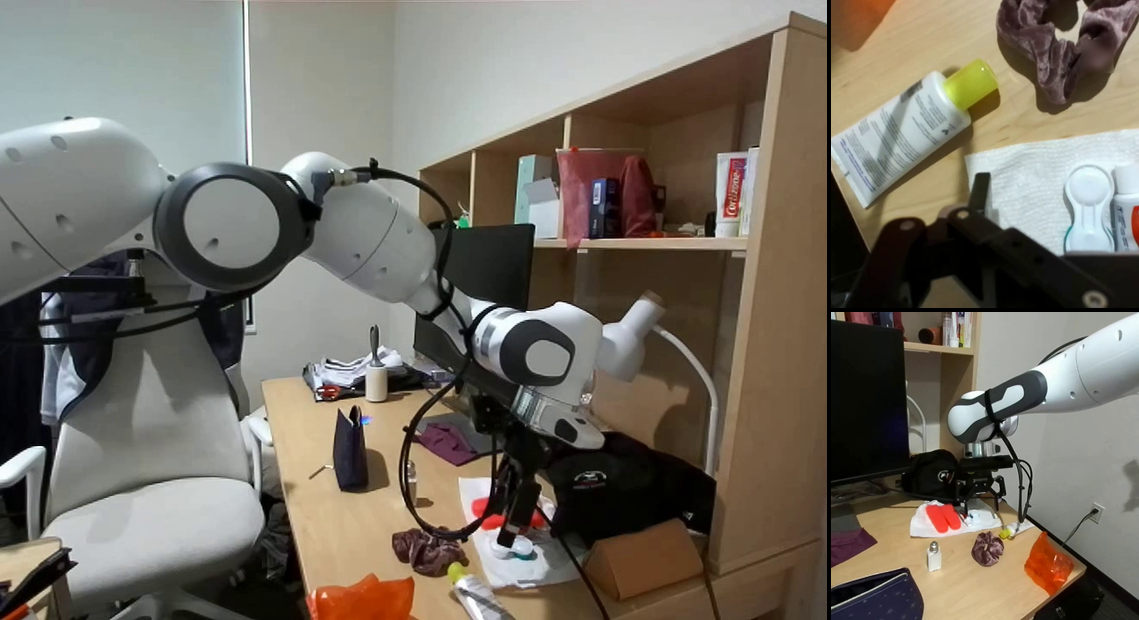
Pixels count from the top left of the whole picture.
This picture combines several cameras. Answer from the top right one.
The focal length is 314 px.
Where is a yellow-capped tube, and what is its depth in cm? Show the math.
Position in the image: (897, 137)
Edge pixels: (899, 95), (935, 150)
Span in pixels = sqrt((935 - 899)**2 + (150 - 95)**2) = 66 px
Physical span ~ 4.1 cm
Distance = focal length * physical span / span in pixels = 314 * 4.1 / 66 = 19.5 cm
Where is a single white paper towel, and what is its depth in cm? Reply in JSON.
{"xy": [1021, 179], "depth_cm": 21.0}
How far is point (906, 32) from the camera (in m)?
0.214
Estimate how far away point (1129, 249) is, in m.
0.199
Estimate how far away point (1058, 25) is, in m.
0.204
